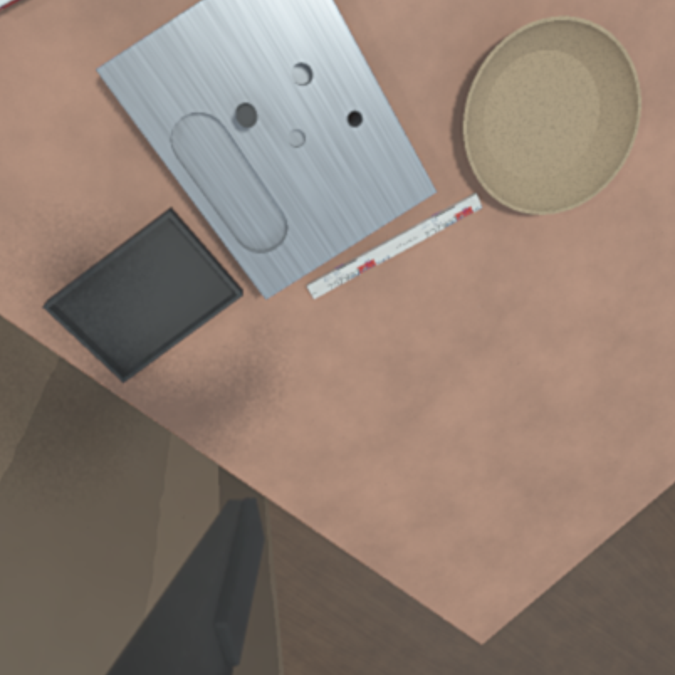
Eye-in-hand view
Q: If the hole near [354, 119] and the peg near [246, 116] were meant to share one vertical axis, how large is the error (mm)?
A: 66
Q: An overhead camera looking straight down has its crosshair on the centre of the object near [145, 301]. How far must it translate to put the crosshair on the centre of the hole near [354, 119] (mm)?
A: 188
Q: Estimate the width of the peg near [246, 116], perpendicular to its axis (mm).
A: 13
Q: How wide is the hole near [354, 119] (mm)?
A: 10
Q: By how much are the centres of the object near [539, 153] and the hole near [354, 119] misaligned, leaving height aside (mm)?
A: 142
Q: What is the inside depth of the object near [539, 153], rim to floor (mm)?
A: 21
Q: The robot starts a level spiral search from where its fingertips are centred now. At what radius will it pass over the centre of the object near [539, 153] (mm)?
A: 181
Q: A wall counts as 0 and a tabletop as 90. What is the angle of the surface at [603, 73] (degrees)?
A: 49
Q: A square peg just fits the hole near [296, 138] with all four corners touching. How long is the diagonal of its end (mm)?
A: 11
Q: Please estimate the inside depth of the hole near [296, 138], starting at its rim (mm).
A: 6
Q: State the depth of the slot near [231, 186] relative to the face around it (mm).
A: 9
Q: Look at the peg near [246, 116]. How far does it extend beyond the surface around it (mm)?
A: 16
